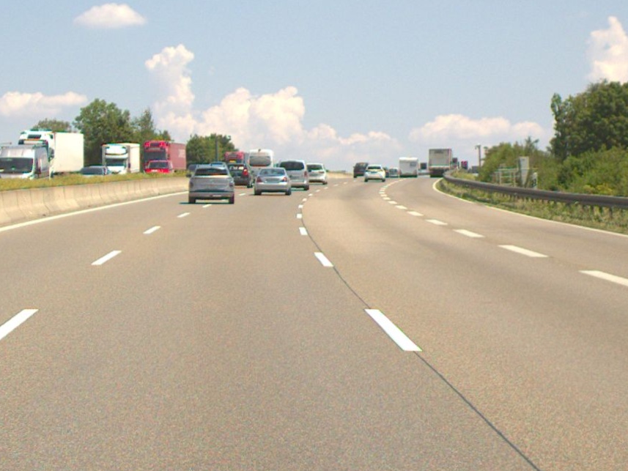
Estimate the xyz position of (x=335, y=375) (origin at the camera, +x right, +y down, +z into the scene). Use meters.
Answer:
(0.16, 1.01, 18.19)

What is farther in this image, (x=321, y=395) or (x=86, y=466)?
(x=321, y=395)

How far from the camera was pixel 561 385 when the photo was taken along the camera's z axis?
57.8 ft

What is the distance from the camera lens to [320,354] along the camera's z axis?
2010cm

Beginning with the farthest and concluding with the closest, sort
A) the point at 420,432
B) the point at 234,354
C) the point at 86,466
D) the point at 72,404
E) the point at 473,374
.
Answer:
the point at 234,354, the point at 473,374, the point at 72,404, the point at 420,432, the point at 86,466

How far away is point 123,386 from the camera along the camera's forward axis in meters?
17.2

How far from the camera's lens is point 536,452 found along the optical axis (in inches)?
533

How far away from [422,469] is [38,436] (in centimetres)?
241

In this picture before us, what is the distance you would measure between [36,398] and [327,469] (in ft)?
13.7

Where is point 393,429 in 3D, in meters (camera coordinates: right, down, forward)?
(0.46, 1.12, 14.63)

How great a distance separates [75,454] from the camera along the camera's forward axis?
516 inches

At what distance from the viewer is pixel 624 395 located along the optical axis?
17.0 meters

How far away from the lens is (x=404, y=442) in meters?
13.9

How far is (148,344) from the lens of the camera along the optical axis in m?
21.1

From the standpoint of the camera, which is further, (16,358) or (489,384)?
(16,358)

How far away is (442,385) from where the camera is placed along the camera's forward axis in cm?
1743

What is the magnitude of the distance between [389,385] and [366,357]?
2.39 metres

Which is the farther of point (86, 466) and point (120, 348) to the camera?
point (120, 348)

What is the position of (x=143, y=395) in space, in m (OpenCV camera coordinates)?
(-1.12, 1.05, 16.51)

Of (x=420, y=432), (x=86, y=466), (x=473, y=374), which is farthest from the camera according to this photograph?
(x=473, y=374)

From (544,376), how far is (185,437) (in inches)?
194

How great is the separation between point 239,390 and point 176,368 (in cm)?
176

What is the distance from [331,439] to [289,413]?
137cm
